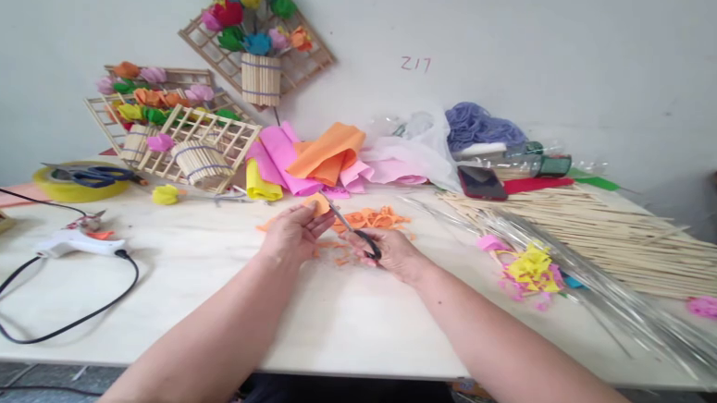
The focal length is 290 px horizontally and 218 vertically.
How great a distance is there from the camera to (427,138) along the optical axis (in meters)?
0.671

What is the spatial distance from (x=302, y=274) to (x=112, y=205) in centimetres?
38.5

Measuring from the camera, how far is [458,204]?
1.862 feet

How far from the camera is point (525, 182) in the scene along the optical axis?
65.1 cm

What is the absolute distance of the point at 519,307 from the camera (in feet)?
1.106

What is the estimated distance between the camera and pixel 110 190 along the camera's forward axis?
508 mm

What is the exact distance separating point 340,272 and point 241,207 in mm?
251

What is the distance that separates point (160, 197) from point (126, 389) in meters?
0.396

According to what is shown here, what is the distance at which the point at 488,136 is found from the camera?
0.712m

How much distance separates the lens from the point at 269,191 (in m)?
0.525

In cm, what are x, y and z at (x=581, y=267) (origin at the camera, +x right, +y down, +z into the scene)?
(29.2, 11.7, 38.8)

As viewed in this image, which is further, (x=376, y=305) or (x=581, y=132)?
(x=581, y=132)

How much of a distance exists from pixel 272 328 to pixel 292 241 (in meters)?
0.129

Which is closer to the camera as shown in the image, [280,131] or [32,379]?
[280,131]

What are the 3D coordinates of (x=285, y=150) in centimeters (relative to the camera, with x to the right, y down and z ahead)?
(-15.7, -13.9, 64.0)

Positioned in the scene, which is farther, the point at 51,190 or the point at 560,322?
the point at 51,190

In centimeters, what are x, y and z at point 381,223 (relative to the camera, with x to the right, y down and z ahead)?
(3.5, 5.0, 47.3)

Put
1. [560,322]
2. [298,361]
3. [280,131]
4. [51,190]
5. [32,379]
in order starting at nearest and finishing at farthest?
[298,361] → [560,322] → [51,190] → [280,131] → [32,379]

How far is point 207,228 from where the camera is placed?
432 mm

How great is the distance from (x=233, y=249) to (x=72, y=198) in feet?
1.091

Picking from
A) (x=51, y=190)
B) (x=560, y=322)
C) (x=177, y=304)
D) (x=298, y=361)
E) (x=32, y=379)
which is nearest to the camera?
(x=298, y=361)

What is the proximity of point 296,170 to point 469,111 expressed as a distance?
419 millimetres

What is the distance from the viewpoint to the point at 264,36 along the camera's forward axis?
23.60 inches
